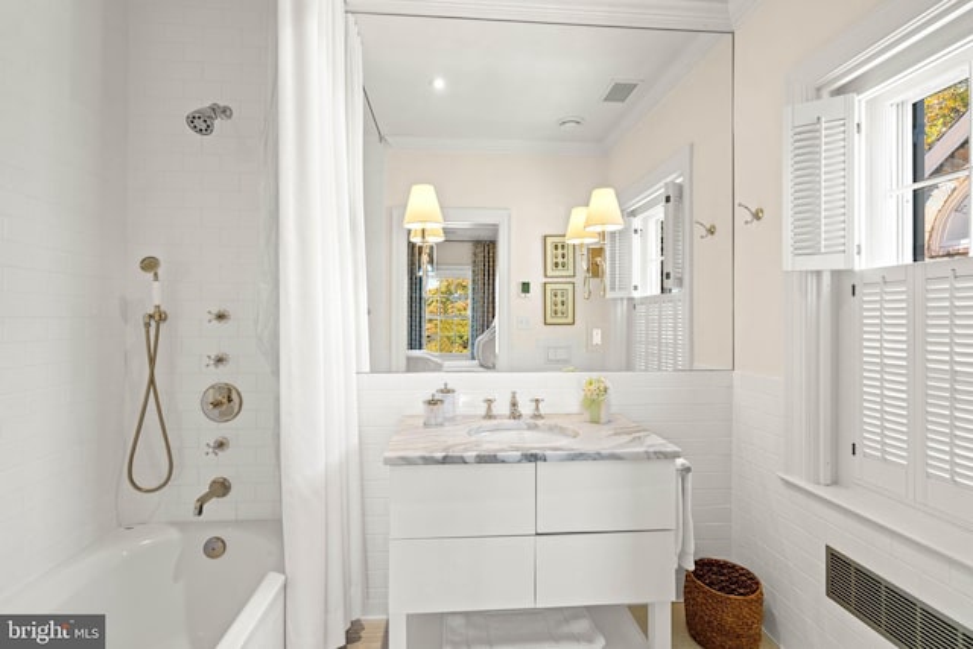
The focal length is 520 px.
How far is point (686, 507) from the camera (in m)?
1.84
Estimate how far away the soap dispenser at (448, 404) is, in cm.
215.4
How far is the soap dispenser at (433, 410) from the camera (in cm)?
209.4
